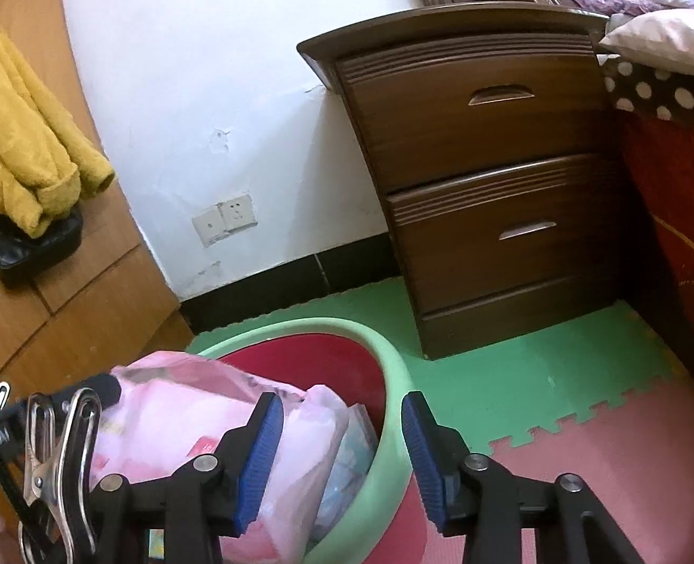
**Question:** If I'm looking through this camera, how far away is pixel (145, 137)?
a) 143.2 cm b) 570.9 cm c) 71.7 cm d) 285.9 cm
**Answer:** c

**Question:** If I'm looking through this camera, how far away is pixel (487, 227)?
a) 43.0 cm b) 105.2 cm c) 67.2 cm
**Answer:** a

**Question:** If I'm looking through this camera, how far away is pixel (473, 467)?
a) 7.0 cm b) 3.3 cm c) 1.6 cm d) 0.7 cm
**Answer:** a

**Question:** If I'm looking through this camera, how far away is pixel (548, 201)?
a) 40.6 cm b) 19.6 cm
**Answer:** a

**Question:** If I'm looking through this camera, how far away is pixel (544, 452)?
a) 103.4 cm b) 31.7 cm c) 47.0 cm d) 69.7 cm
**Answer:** b

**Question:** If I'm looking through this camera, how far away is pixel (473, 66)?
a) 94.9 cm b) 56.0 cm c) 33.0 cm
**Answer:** c

